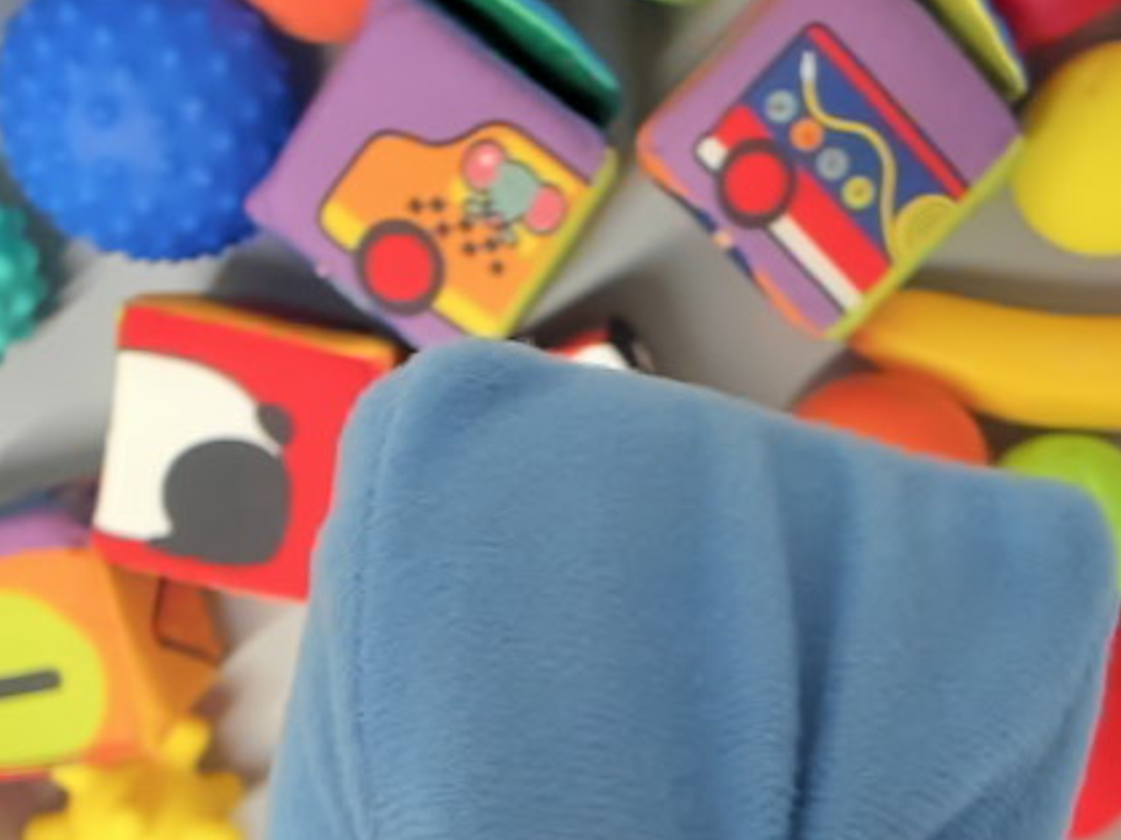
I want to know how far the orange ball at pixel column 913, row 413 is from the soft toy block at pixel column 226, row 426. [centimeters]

approximately 20.8 cm

